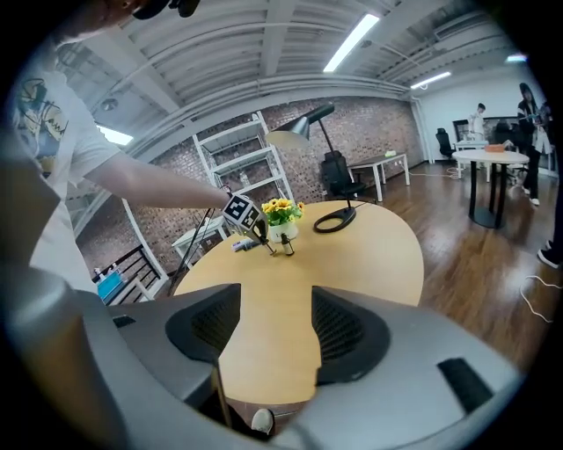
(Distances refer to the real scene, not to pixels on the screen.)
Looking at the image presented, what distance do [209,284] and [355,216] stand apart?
2.142 ft

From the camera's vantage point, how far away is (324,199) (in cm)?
275.8

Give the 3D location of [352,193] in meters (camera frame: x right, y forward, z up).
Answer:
(1.237, 2.018, 0.457)

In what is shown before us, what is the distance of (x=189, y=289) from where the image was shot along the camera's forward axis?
1.505 feet

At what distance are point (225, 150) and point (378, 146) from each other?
3642 mm

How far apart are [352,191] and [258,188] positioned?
5.527ft

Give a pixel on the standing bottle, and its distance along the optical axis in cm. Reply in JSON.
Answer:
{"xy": [285, 244], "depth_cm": 43.3}

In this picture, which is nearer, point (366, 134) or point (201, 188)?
point (201, 188)

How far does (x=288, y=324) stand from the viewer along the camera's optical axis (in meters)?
0.226

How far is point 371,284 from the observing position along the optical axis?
0.754 ft

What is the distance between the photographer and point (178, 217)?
2326mm

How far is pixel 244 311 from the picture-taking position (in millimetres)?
292

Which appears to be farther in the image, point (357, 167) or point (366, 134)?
point (366, 134)

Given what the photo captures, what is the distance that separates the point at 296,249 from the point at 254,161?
2.260 metres

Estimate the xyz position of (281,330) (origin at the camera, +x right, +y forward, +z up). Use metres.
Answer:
(0.006, 0.218, -0.217)

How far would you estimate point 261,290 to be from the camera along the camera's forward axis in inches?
13.58

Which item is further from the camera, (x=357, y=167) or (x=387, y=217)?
(x=357, y=167)

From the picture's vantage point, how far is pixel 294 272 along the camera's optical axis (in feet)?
1.202
